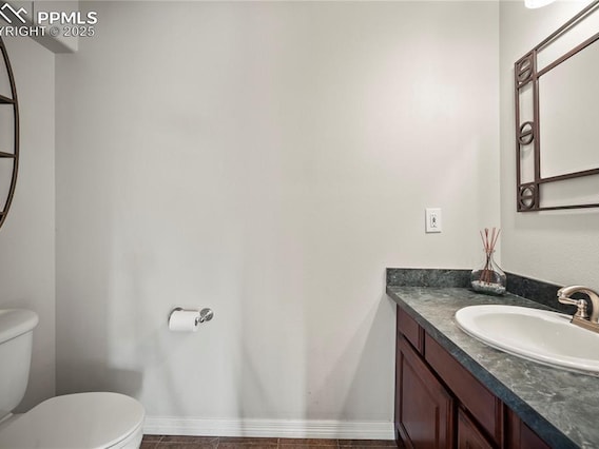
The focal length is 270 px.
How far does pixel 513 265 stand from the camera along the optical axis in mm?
1347

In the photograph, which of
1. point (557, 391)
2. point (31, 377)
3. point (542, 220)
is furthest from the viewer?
point (31, 377)

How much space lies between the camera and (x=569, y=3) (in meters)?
1.04

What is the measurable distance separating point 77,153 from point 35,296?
785 mm

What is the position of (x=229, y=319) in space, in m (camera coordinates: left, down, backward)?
(0.38, 0.52, -1.50)

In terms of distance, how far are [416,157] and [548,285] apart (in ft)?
2.66

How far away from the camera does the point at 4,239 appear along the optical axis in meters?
1.29

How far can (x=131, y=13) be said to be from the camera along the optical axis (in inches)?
59.4

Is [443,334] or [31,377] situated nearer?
[443,334]

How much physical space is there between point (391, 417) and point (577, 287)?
3.67 ft

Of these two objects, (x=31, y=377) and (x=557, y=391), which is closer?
(x=557, y=391)

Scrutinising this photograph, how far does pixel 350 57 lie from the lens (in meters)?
1.47

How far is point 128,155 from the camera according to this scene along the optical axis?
151cm

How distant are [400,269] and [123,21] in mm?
2028

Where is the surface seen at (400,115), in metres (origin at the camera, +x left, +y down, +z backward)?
(-0.55, -0.59, -1.47)

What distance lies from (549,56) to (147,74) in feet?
6.31

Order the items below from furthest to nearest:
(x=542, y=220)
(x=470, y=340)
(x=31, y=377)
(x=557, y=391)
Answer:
(x=31, y=377), (x=542, y=220), (x=470, y=340), (x=557, y=391)

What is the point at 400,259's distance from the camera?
1.47 metres

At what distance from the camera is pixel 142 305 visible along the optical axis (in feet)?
4.96

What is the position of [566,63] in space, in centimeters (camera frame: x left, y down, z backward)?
(-104, -63, -105)

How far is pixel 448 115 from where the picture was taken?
4.77 feet

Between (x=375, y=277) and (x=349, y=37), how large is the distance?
131 centimetres

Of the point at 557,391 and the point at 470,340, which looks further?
the point at 470,340
